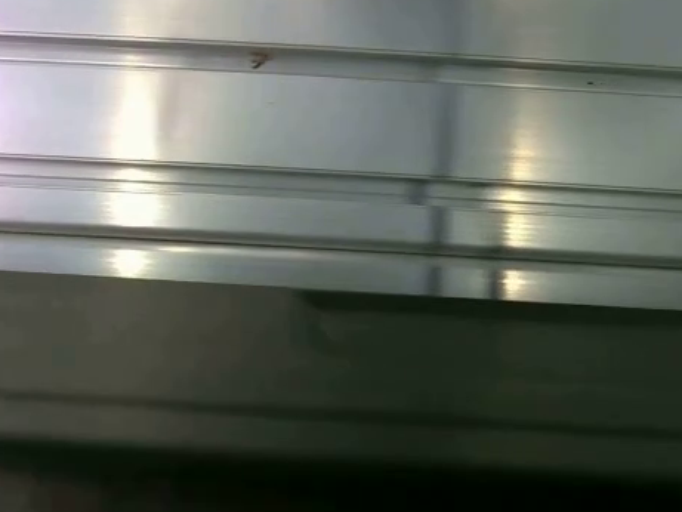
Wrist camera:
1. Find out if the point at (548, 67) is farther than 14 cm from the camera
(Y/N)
Y
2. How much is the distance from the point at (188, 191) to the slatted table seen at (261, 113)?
I'd say 3.7 cm.
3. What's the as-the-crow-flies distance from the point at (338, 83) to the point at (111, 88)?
roughly 7.9 cm
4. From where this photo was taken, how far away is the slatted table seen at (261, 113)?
I'd estimate 20.5 cm.
